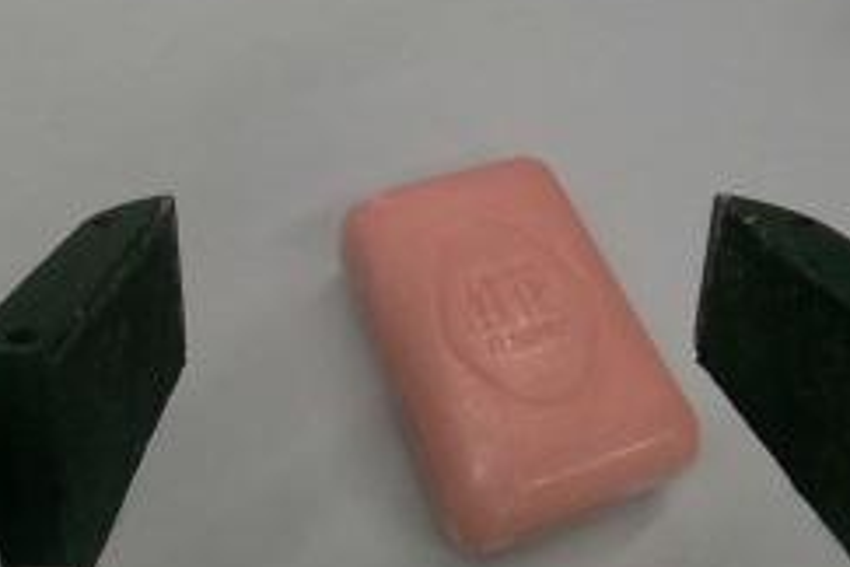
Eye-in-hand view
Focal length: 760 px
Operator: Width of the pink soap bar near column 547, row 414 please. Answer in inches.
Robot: Approximately 2.1 in.
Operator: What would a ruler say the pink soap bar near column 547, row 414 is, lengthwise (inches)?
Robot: Approximately 2.9 in.
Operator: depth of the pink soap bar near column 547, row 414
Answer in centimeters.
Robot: Approximately 14.7 cm.
